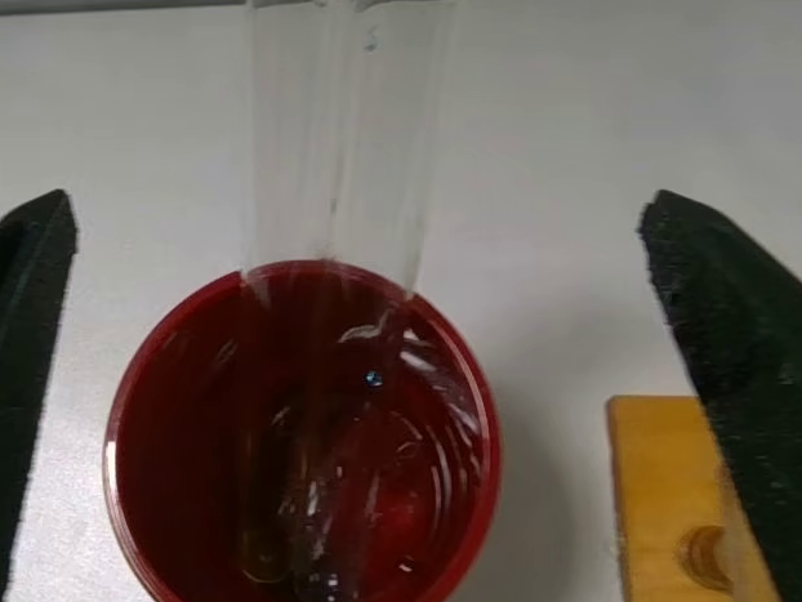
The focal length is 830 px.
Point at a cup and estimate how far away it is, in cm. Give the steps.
Position in the image: (172, 561)
Edge pixels: (105, 462), (499, 462)
Apparent size = 499 - 105 = 394 px
True size ~ 8.1 cm
Distance from the camera = focal length * true size / apparent size = 830 * 8.1 / 394 = 17.1 cm
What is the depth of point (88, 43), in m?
0.34
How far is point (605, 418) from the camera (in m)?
0.25
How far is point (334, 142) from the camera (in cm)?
30.2
